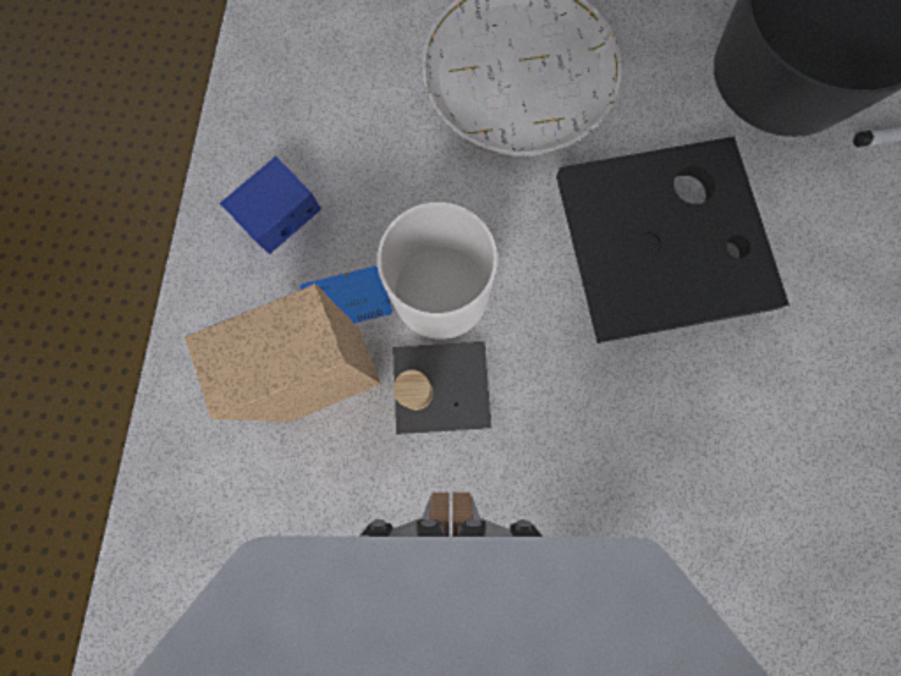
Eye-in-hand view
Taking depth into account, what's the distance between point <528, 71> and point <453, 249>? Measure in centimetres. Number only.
22
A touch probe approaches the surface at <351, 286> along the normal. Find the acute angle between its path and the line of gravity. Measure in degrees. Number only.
0
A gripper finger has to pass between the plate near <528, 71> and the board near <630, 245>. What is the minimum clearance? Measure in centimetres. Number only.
2
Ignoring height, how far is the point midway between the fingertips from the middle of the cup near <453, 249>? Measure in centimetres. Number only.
17
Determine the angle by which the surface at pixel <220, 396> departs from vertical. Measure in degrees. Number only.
90
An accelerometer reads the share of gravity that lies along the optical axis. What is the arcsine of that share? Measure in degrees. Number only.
79
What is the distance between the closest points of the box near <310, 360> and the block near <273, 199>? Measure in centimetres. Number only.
11
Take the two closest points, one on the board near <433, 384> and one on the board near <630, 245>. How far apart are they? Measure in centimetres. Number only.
11
